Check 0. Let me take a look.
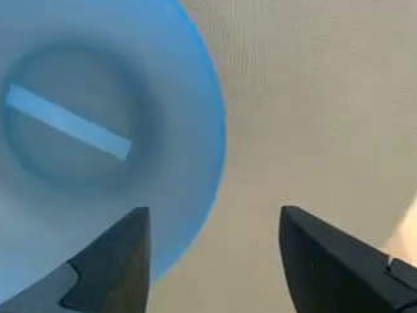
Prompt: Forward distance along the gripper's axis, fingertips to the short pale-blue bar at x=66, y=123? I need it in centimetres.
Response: Close to 13.9 centimetres.

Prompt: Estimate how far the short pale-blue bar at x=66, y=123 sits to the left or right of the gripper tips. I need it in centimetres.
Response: My estimate is 8.0 centimetres to the left.

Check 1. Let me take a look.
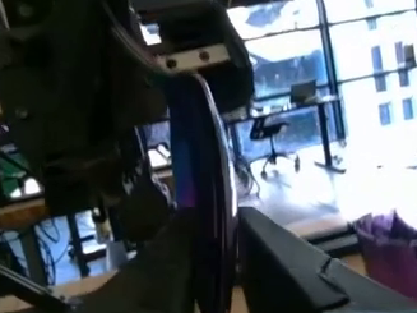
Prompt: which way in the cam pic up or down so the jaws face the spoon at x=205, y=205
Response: Nudge it up.

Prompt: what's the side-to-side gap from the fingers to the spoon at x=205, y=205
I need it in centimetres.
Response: 0.6 centimetres to the left, approximately.

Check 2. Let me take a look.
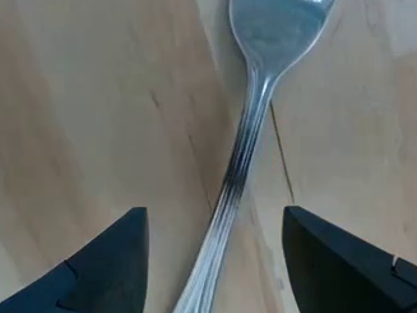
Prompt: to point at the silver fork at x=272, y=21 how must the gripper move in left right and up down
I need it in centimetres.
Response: 1.2 centimetres to the right and 5.1 centimetres up should do it.

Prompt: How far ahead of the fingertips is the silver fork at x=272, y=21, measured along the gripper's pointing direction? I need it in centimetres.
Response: About 1.8 centimetres.

